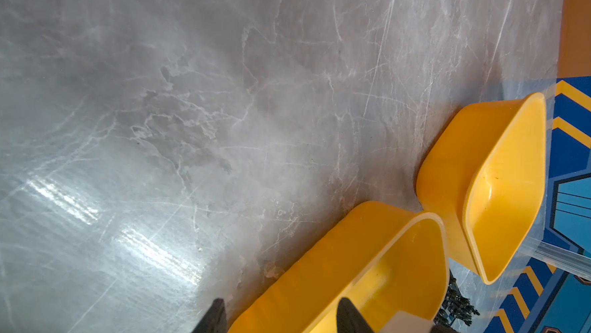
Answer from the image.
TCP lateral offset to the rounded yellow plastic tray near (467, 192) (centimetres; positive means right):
18.7
